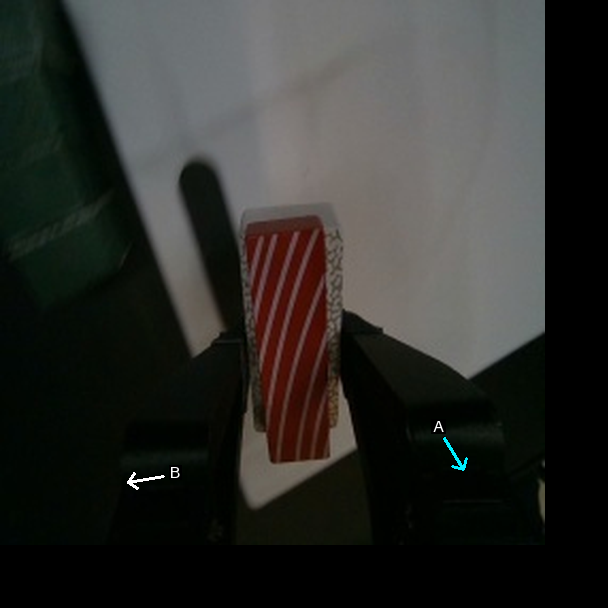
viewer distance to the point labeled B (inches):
2.8
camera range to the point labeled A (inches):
2.8
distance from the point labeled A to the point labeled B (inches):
2.8
